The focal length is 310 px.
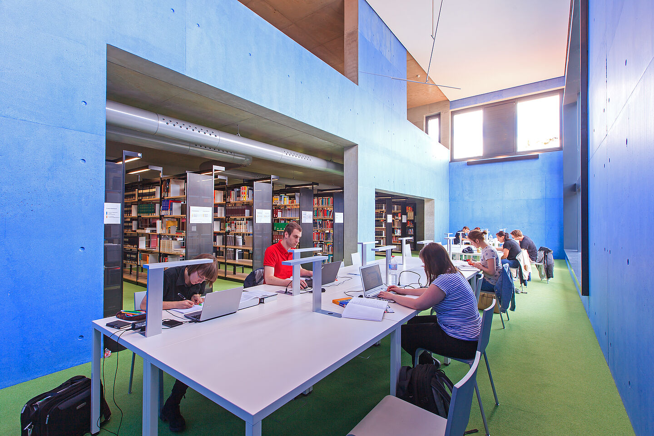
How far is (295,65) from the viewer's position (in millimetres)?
5039

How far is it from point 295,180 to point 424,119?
6018mm

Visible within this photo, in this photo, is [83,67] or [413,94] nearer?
[83,67]

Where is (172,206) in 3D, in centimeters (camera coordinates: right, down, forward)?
(-316, -23, 632)

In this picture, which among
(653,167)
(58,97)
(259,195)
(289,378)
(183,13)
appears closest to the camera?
(289,378)

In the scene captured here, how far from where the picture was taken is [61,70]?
270 centimetres

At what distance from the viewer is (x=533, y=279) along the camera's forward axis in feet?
23.9

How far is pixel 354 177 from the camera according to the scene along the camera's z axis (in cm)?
666

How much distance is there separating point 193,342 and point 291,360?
60 centimetres

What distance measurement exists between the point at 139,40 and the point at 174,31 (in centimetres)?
44

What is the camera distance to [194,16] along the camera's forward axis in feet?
11.9

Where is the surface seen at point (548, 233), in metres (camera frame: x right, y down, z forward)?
(7.78, 0.54, 10.84)

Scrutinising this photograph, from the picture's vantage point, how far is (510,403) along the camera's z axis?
92.6 inches

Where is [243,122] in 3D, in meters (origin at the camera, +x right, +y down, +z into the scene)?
(-1.52, -1.73, 5.62)

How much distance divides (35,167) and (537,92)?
13562mm

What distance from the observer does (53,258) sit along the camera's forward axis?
2658 millimetres

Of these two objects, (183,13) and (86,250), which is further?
(183,13)

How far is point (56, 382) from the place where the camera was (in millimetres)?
2529

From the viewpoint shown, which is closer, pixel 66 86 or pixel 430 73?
pixel 66 86

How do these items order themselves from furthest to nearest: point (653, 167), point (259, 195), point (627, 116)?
1. point (259, 195)
2. point (627, 116)
3. point (653, 167)

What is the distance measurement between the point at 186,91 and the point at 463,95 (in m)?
10.9

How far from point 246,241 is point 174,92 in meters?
3.93

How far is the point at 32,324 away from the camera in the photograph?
8.34 ft
